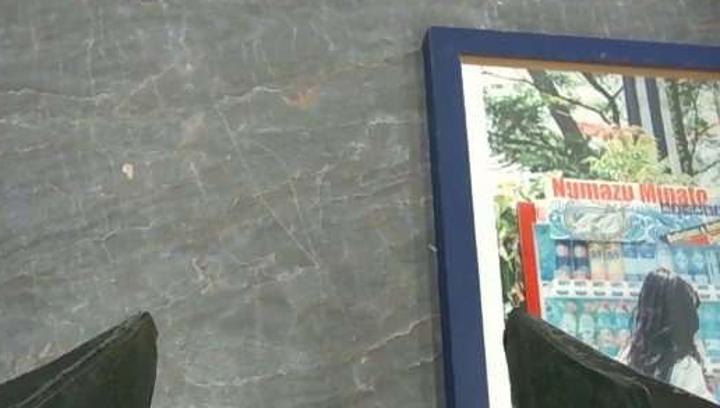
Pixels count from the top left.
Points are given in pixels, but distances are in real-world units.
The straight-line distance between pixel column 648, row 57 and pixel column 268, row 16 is 0.280 m.
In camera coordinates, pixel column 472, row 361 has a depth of 0.360 m.
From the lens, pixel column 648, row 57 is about 0.460 m away.
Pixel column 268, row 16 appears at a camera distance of 0.446 m.
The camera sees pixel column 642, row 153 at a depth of 0.435 m.
